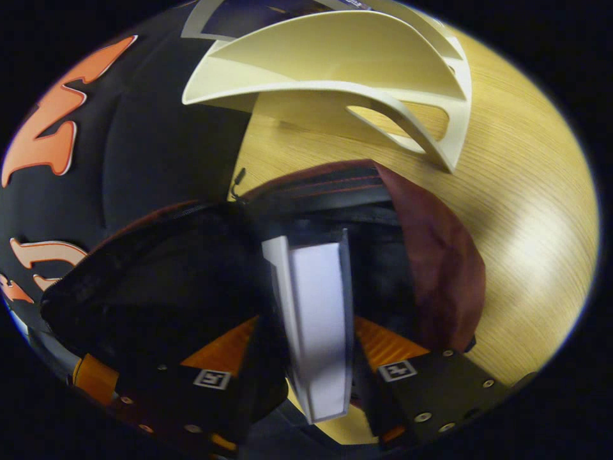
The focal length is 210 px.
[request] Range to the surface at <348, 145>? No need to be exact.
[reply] Approx. 23 cm.
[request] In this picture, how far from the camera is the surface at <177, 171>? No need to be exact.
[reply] Approx. 34 cm.
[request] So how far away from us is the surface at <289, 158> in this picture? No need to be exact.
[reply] Approx. 31 cm.
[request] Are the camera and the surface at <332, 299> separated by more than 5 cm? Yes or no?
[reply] Yes.
